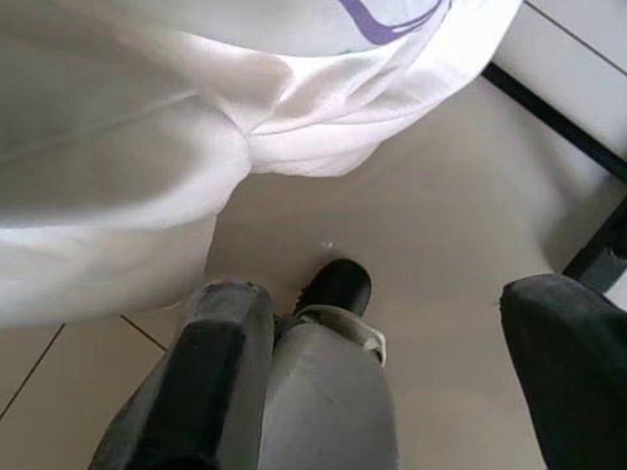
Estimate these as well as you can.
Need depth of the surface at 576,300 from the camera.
Roughly 8.3 centimeters.

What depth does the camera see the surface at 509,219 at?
Roughly 60.1 centimeters.

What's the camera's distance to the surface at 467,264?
Roughly 61.3 centimeters.

